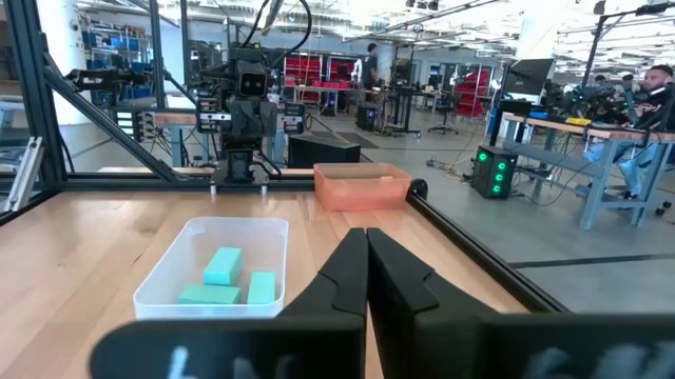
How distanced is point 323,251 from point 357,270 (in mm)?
463

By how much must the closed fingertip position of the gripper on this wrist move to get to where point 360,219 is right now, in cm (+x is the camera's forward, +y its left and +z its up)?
(55.2, -3.6, -4.0)

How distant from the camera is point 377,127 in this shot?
5402 mm

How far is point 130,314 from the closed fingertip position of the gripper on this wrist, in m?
0.363

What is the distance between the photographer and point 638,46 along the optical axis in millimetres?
3693

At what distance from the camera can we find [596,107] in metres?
3.056

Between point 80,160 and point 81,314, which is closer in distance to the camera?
point 81,314

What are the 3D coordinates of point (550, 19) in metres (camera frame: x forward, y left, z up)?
(4.474, -2.829, 2.247)

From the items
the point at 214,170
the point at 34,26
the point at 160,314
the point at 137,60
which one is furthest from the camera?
the point at 137,60

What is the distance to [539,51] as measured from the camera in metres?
4.583

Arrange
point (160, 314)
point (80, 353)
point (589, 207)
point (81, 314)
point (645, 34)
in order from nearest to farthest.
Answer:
1. point (160, 314)
2. point (80, 353)
3. point (81, 314)
4. point (589, 207)
5. point (645, 34)

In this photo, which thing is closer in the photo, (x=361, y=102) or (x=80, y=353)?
(x=80, y=353)

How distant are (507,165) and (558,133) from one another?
71.6cm

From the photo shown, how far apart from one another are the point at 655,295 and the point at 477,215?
1264mm

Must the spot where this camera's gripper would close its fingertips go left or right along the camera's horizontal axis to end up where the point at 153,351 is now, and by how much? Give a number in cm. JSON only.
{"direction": "left", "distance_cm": 2.9}

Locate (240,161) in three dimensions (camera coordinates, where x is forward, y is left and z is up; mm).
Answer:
(753, 210, 61)

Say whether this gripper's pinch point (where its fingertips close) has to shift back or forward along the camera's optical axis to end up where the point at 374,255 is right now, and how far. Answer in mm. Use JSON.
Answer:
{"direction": "back", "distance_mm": 24}

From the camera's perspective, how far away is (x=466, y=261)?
0.522 metres

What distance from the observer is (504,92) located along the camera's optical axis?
3.685 metres

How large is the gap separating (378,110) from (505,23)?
2201 mm

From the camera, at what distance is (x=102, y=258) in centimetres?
46.5

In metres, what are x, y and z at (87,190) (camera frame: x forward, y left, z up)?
(0.702, 0.517, -0.002)

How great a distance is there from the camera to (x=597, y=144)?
119.20 inches

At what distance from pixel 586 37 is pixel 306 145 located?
158.04 inches

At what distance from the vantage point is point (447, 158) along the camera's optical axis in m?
4.704

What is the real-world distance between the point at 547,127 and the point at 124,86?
12.000 feet

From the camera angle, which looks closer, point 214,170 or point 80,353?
point 80,353
